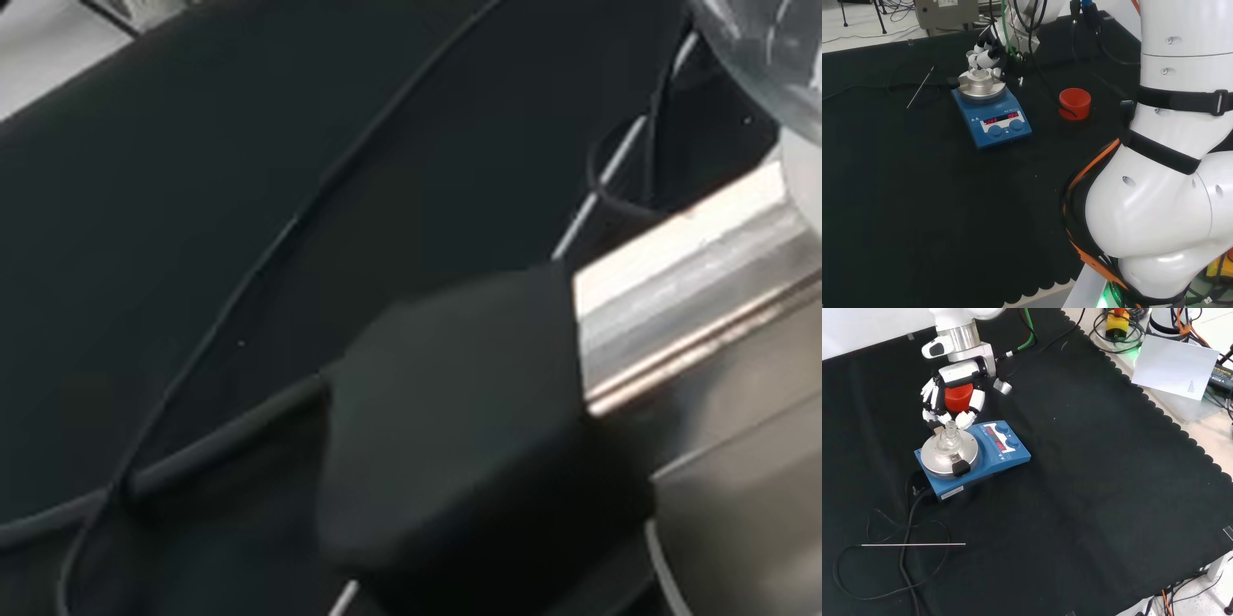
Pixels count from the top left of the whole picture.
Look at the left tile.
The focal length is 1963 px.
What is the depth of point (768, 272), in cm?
19.3
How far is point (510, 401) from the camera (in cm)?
19.8
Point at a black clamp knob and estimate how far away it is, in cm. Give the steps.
Pixel: (472, 466)
Edge pixels: (316, 530), (599, 421)
Apparent size = √((599 − 316)² + (530 − 421)²) = 303 px
Physical size ≈ 3.1 cm
Distance from the camera = focal length × physical size ÷ apparent size = 1963 × 3.1 ÷ 303 = 20.1 cm
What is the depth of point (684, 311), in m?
0.196
